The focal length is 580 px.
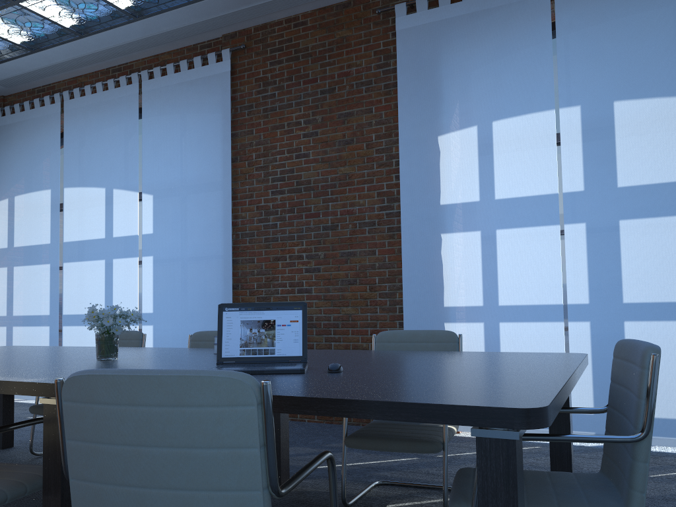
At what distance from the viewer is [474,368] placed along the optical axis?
7.58 feet

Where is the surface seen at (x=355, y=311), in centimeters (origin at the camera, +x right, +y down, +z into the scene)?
(16, 32, 539)

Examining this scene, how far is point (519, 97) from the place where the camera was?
4751 millimetres

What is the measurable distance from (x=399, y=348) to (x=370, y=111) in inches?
106

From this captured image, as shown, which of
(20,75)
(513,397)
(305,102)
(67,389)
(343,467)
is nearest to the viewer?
(67,389)

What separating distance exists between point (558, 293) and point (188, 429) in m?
3.85

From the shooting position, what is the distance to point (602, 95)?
14.7 feet

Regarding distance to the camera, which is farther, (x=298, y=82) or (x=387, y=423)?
(x=298, y=82)

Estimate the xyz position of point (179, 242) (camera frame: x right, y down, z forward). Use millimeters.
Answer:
(-1695, -366, 6244)

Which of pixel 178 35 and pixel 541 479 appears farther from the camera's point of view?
pixel 178 35

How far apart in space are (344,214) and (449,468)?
255 centimetres

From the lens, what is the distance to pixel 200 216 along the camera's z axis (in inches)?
242

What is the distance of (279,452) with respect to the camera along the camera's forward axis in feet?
11.6

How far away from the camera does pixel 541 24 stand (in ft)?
15.4

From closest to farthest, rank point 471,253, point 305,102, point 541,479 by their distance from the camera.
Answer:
point 541,479 → point 471,253 → point 305,102

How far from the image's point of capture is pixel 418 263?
5064mm

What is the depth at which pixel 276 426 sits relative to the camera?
3.55 meters

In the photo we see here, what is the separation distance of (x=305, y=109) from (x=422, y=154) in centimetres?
135

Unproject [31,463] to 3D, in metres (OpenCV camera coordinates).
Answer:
(-2.20, 1.34, 4.20)

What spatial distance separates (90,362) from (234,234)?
10.3 ft

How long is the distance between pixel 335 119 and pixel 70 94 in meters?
3.65

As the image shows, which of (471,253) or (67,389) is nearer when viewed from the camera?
(67,389)

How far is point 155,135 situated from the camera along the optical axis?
6.46m
